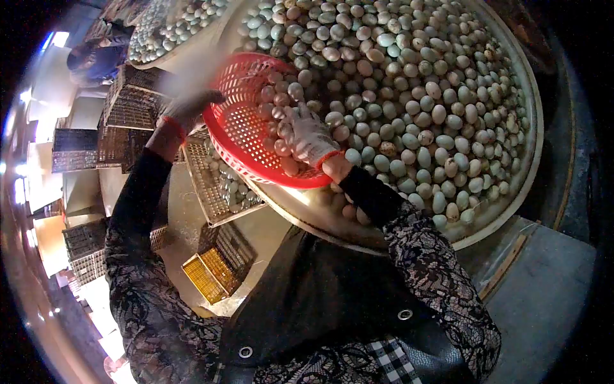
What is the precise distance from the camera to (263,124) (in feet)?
1.63

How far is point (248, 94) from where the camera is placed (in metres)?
0.49

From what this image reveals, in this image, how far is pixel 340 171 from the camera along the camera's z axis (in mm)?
356

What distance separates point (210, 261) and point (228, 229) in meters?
0.32

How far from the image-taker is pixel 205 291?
1.42 metres

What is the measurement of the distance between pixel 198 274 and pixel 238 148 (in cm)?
149.2

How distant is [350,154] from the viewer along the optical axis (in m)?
0.45

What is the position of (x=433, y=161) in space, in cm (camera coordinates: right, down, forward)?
(34.1, -9.2, 42.4)

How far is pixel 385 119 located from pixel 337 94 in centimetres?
14.4

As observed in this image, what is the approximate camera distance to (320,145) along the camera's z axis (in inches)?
14.50

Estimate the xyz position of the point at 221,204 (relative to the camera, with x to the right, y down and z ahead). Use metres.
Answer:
(-0.388, 0.036, 0.873)

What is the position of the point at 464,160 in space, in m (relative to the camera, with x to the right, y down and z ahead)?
(0.403, -0.092, 0.359)

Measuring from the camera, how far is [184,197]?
150.8cm

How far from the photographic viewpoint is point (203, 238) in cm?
149.5

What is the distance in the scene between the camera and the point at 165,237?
1580 millimetres

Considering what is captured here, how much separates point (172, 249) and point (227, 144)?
178.5 centimetres
